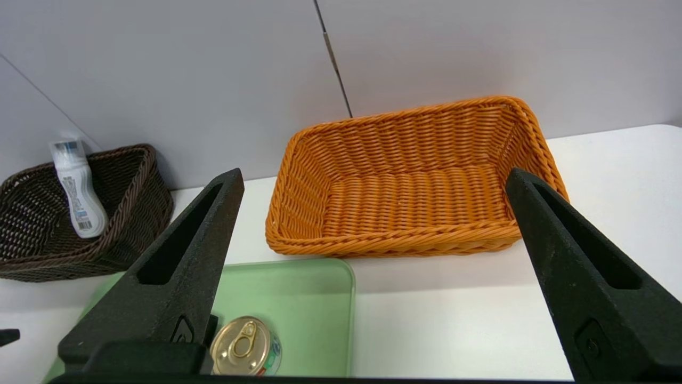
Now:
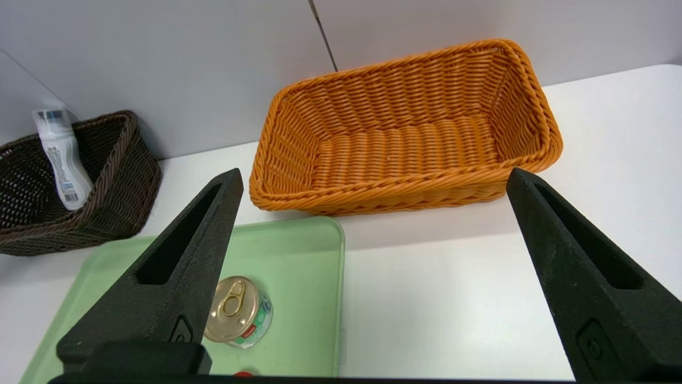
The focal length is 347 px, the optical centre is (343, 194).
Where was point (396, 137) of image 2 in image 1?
[406, 182]
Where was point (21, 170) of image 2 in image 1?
[36, 195]
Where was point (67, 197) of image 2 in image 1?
[81, 225]
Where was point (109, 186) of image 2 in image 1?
[126, 220]
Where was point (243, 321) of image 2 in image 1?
[253, 363]
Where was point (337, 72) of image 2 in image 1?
[351, 119]
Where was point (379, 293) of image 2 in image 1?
[389, 339]
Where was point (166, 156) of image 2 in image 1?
[179, 186]
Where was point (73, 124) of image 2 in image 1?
[90, 154]
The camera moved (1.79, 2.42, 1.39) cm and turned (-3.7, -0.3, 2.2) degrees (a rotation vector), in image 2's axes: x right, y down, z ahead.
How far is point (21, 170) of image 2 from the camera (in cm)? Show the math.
In image 1: (36, 195)
Lens distortion: small
Without the rotation = (36, 195) rotated by (3.7, 0.3, -2.2) degrees = (39, 184)
Shift in x = 39 - 21 = 18 px
Pixels from centre = 39 - 343 = -304 px
Depth = (focal length * move right - pixels from centre * move ahead) / shift = (347 * 1.79 - (-304) * 1.39) / 18 = (621.13 - (-422.56)) / 18 = 1043.69 / 18 = 58.0 cm
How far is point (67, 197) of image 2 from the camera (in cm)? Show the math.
In image 1: (81, 225)
Lens distortion: small
Without the rotation = (81, 225) rotated by (3.7, 0.3, -2.2) degrees = (86, 212)
Shift in x = 86 - 67 = 19 px
Pixels from centre = 86 - 343 = -257 px
Depth = (focal length * move right - pixels from centre * move ahead) / shift = (347 * 1.79 - (-257) * 1.39) / 19 = (621.13 - (-357.23)) / 19 = 978.36 / 19 = 51.5 cm
